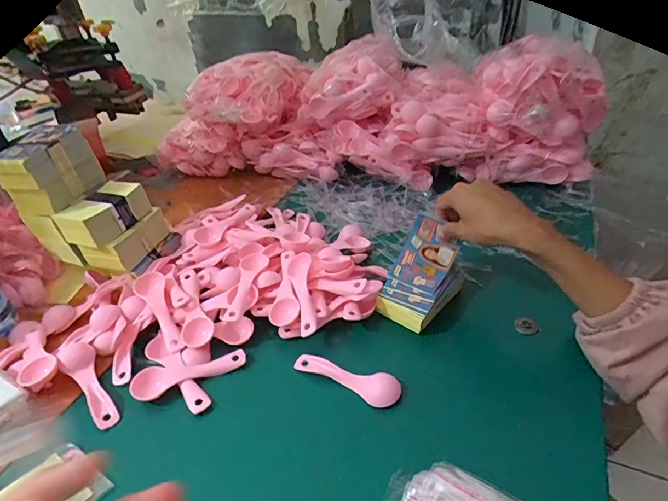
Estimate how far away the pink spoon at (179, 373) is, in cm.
44.3
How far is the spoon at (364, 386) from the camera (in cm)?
42.3
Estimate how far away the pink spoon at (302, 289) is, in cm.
48.4
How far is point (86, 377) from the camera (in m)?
0.425
